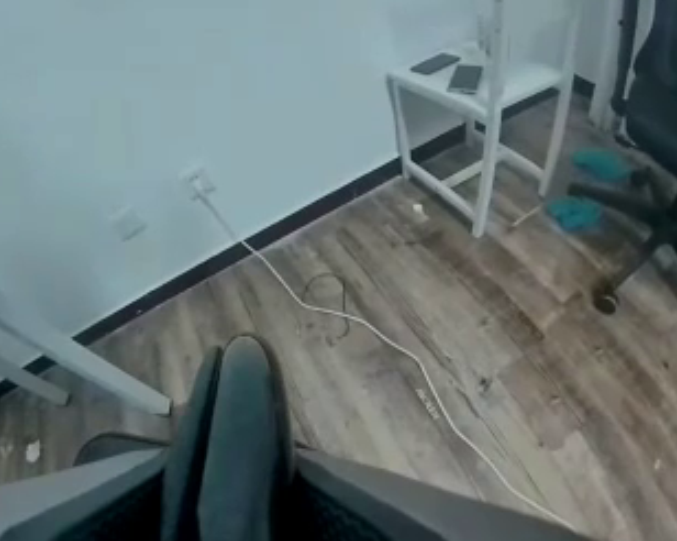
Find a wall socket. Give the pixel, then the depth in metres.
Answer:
[196,181], 0.923 metres

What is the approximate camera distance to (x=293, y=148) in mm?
1038

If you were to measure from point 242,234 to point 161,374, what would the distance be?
22.58 inches

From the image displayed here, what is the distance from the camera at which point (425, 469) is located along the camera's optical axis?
2.447 feet

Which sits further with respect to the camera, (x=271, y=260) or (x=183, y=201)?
(x=271, y=260)

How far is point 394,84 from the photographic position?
104.5 centimetres

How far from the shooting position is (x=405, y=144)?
48.42 inches

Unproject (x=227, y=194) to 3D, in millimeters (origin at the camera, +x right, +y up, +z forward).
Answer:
(-346, 249, 1013)

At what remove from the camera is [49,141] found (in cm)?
60.5

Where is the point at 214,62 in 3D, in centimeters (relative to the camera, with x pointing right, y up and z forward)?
(-28.7, 54.5, 73.9)

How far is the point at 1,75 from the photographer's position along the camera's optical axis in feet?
1.45

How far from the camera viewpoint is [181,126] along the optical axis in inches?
31.32

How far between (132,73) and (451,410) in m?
1.15

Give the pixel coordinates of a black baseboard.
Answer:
[256, 240]

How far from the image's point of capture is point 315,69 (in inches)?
35.46

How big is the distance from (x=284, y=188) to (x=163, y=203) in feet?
1.35

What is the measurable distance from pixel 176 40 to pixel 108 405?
1157 mm

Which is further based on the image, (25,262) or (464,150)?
(464,150)
